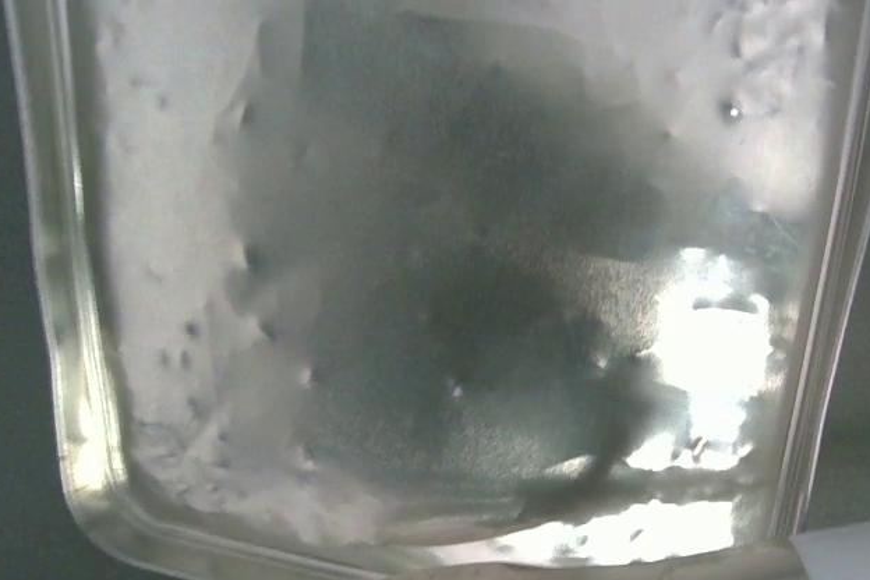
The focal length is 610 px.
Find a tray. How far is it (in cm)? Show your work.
Position in the image: (449, 236)
Edges: (42, 305), (848, 305)
Size in the image = 848 − 42 = 806 px
Actual size ≈ 19.5 cm
Distance = focal length × actual size ÷ size in the image = 610 × 19.5 ÷ 806 = 14.8 cm
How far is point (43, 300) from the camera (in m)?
0.15
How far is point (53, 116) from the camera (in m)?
0.15
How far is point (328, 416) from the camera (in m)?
0.15
